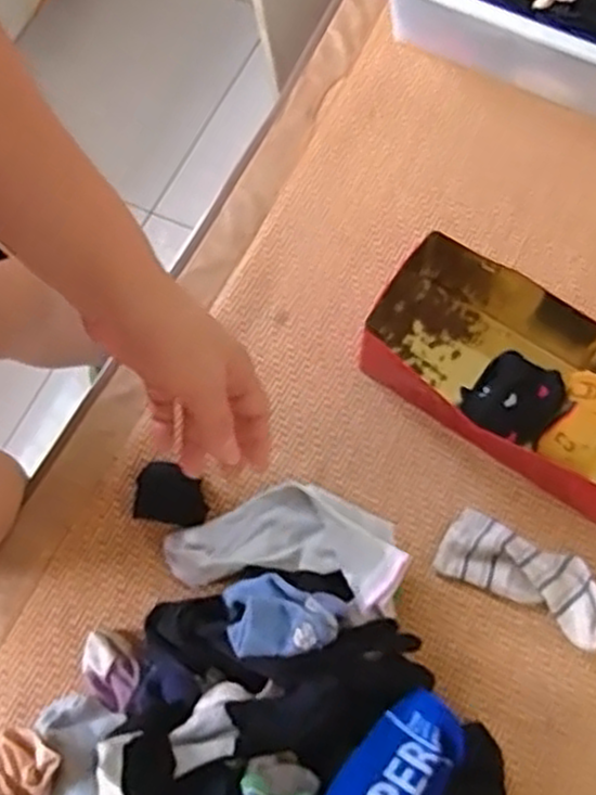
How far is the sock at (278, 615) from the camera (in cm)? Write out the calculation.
Edges: (224, 605), (348, 605)
Real size ≈ 9.8 cm
Size in pixels = 348 - 224 = 124 px
Focal length ≈ 800 px
Distance = focal length · real size / size in pixels = 800 · 9.8 / 124 = 63.2 cm
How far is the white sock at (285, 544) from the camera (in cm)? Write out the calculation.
Edges: (168, 535), (405, 574)
Real size ≈ 20.4 cm
Size in pixels = √((405 - 168)² + (574 - 535)²) = 240 px
Distance = focal length · real size / size in pixels = 800 · 20.4 / 240 = 68.0 cm
